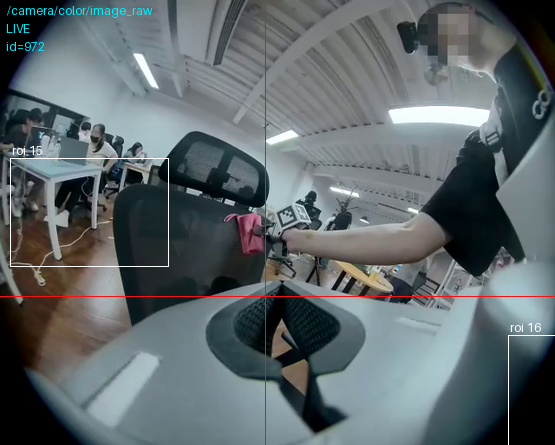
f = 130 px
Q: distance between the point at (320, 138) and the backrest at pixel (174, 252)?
3.26 meters.
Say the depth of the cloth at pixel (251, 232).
0.43 meters.
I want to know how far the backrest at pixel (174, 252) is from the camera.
0.28 meters.
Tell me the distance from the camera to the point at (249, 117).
3.05 meters.
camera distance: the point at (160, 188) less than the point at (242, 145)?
Yes.
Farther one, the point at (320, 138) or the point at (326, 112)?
The point at (320, 138).
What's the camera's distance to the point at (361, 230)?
0.28 meters.
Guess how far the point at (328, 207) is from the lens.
4.85 meters.
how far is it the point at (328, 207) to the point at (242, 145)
3.69 meters.
